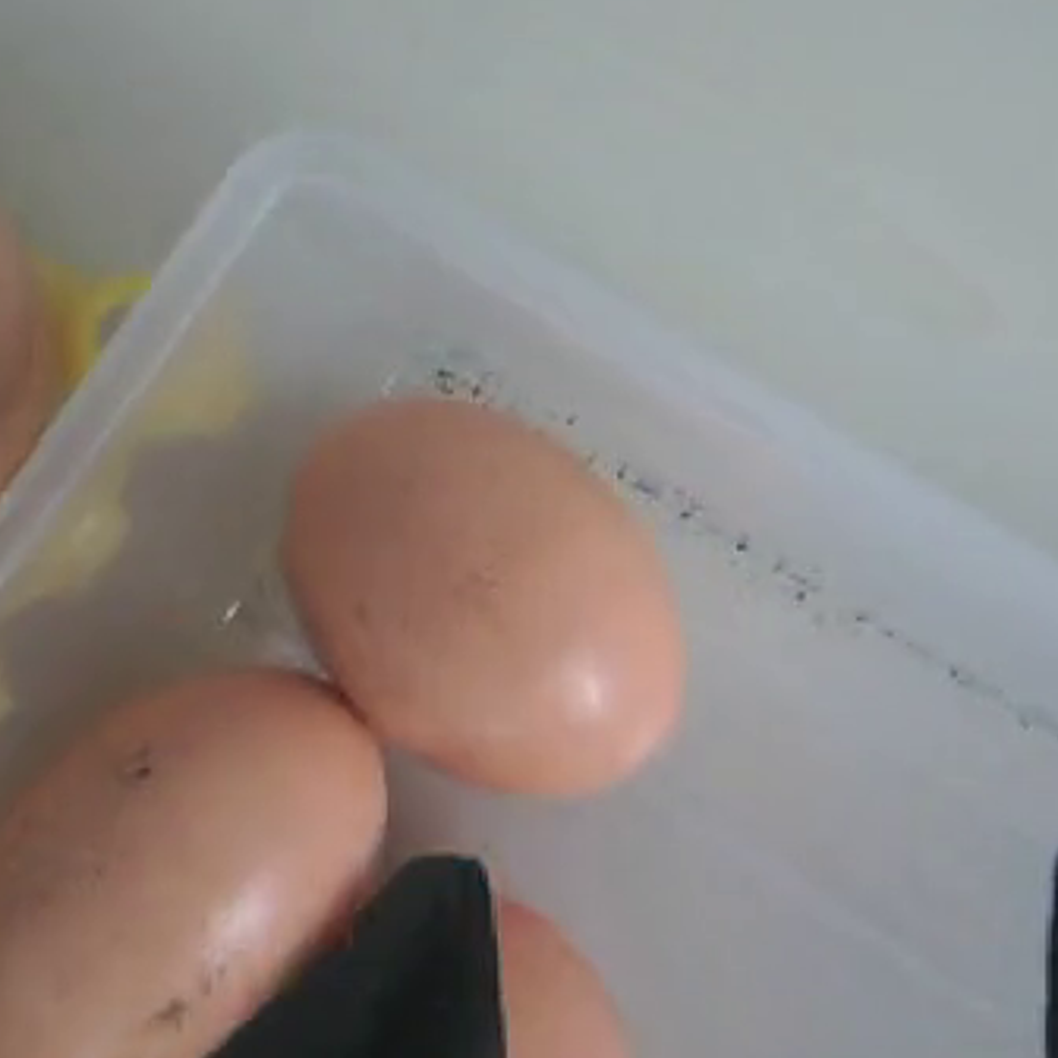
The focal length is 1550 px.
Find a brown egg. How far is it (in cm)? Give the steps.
Pixel: (480, 590)
Opposite edges: (322, 439), (643, 759)
Size in pixels = √((643 − 322)² + (759 − 439)²) = 453 px
True size ≈ 5.5 cm
Depth = focal length × true size / size in pixels = 1550 × 5.5 / 453 = 18.8 cm
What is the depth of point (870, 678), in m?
0.225
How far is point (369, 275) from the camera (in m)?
0.236
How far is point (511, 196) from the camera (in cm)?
24.0
